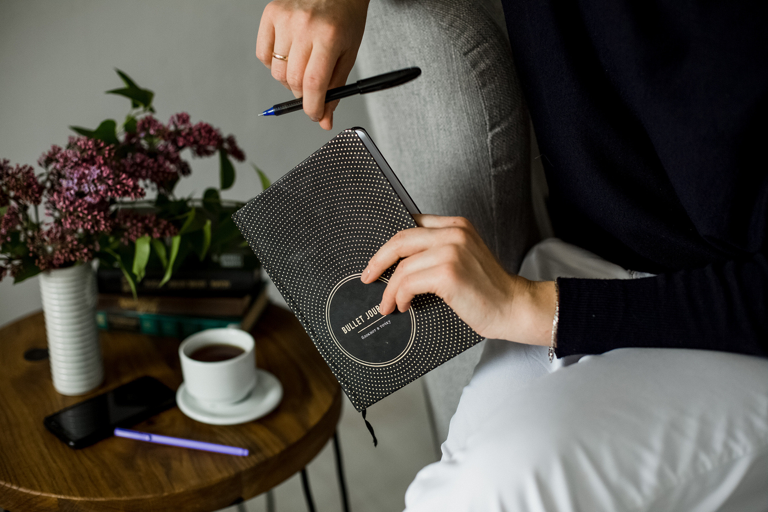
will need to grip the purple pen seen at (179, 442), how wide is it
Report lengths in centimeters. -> 0.8 centimeters.
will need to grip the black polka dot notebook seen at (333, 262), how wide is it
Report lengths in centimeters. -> 13.1 centimeters.
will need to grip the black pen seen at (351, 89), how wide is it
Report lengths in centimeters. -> 0.9 centimeters.
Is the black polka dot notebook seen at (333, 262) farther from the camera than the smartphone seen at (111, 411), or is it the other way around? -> The smartphone.
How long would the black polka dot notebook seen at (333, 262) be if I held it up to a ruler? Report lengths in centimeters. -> 21.4 centimeters.
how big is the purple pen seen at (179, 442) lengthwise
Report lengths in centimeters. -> 13.1 centimeters.
